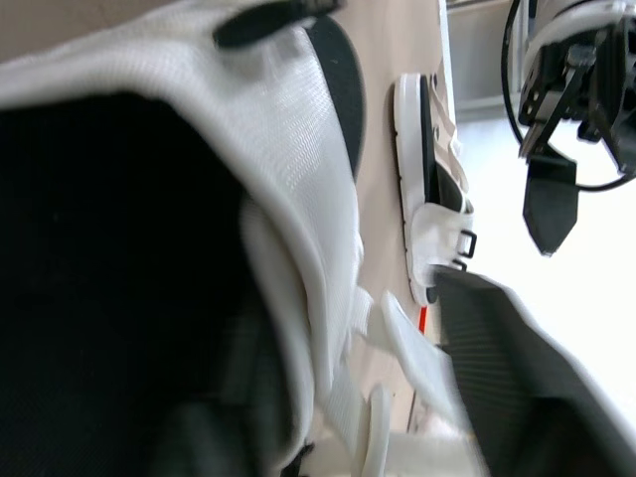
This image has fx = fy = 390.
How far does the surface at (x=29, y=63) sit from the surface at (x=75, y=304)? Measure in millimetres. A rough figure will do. 45 millimeters
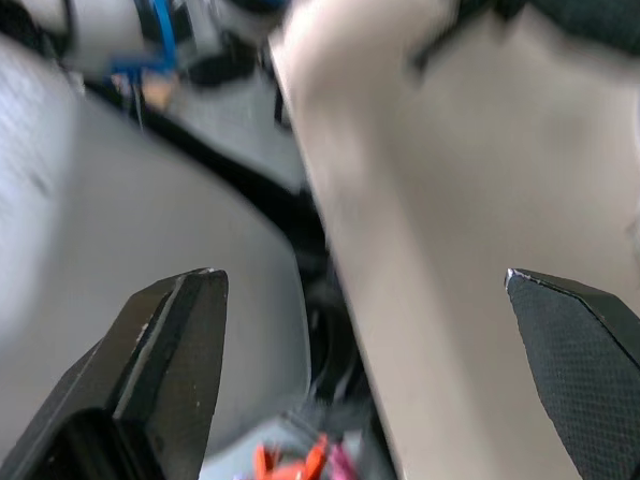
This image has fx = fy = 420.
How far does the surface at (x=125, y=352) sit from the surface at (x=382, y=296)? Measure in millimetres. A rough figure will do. 184 millimeters
